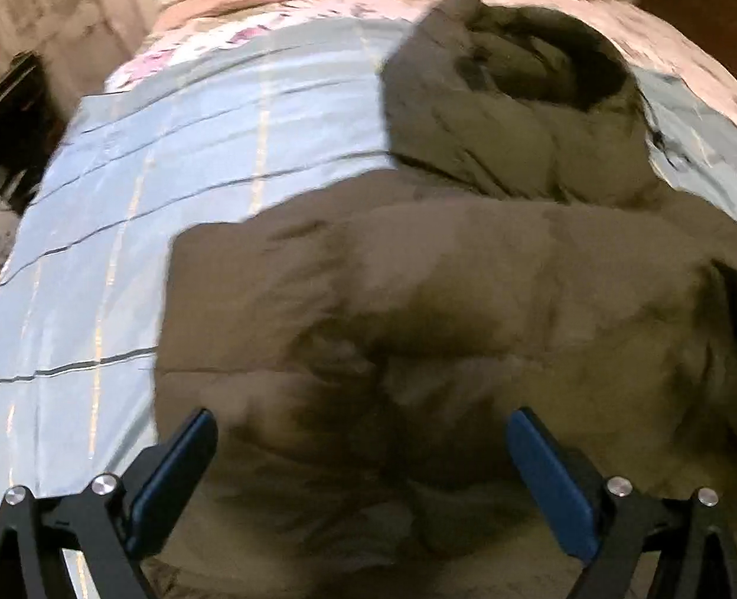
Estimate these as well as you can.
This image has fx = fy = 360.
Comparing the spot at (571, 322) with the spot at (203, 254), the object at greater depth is the spot at (203, 254).
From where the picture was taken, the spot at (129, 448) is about 20 cm away.
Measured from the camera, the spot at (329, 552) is 14 cm away.
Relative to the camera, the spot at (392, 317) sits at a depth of 16 cm.
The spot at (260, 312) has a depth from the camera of 18 cm.
